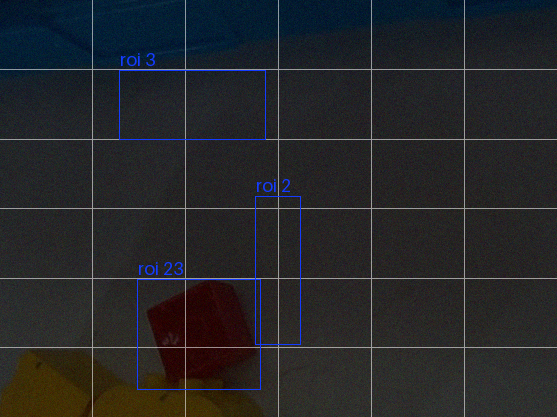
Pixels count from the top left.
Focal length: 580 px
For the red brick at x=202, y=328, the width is 37 millimetres.
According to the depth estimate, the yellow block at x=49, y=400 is 230 millimetres from the camera.
